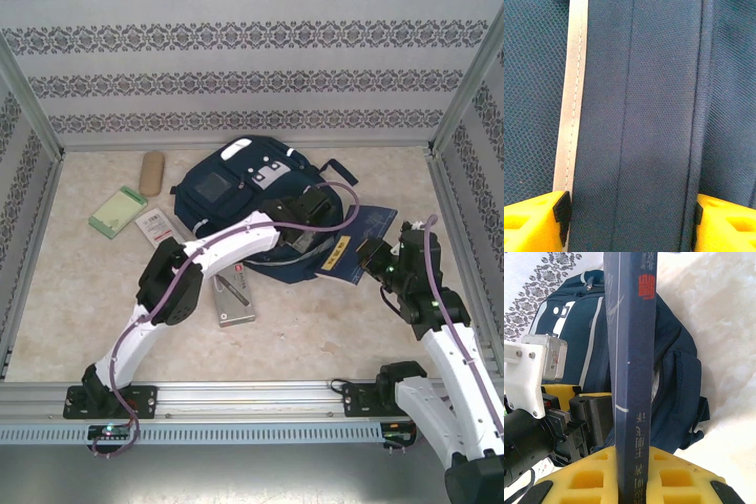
camera range to the point at (686, 373) (centimetres): 25
farther object (the backpack at (579, 331) | the book at (631, 357)): backpack
the point at (725, 349)-the point at (537, 352) closer to camera: point at (537, 352)
